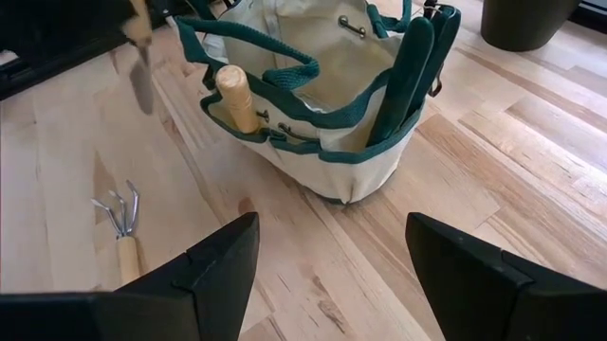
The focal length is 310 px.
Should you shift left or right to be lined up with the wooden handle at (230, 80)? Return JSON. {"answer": "left"}
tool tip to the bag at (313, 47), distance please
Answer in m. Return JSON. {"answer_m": 0.222}
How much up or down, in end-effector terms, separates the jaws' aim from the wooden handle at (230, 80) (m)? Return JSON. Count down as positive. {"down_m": -0.041}
